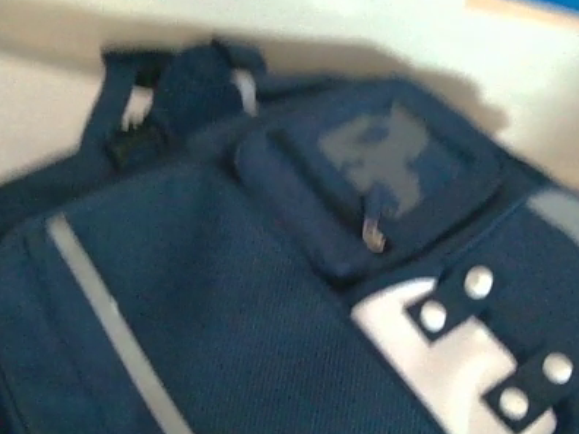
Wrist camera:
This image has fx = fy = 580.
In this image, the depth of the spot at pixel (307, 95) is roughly 418 mm.
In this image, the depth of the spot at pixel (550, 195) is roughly 367 mm.
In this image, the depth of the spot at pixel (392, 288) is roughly 316 mm.
